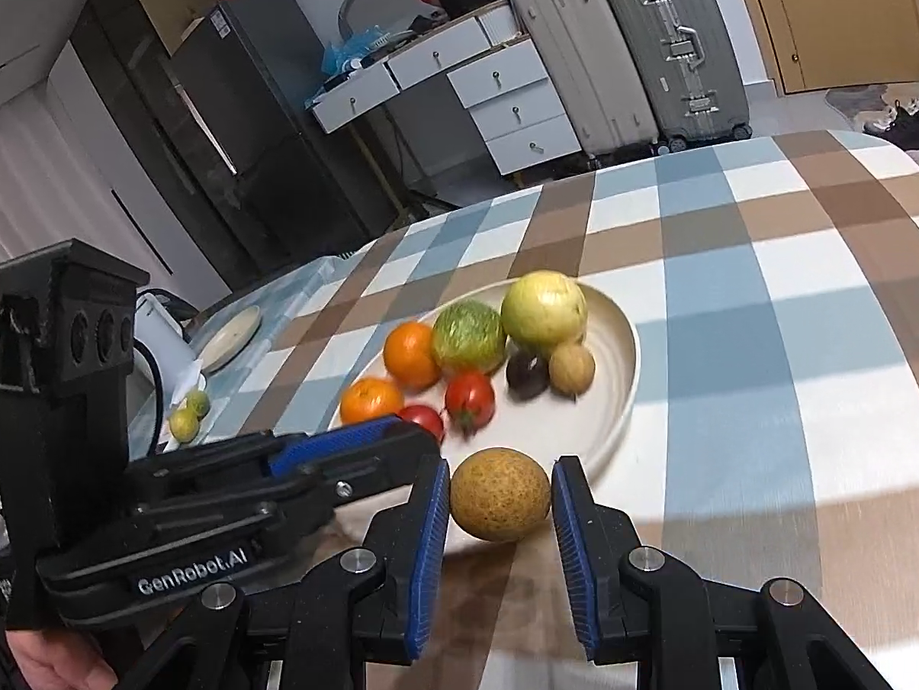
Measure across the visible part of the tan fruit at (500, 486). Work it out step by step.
True span ≈ 2.6 cm
Edge pixels: (500, 447), (500, 543)
Span in the image = 543 - 447 = 96 px
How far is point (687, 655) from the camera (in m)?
0.053
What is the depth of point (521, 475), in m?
0.118
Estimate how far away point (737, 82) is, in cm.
123.5
